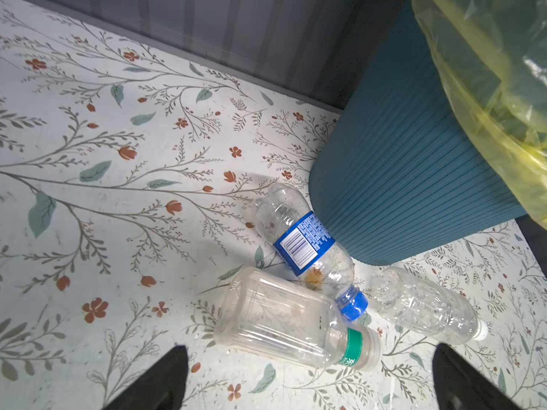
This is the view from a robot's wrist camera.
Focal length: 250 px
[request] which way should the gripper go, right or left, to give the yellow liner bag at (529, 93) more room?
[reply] Left.
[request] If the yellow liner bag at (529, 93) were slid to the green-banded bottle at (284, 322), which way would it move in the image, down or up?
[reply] Down.
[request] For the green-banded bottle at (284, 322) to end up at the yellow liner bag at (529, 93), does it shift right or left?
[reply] Right.
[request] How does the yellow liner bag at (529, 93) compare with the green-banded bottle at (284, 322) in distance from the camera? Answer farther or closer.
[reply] Closer.
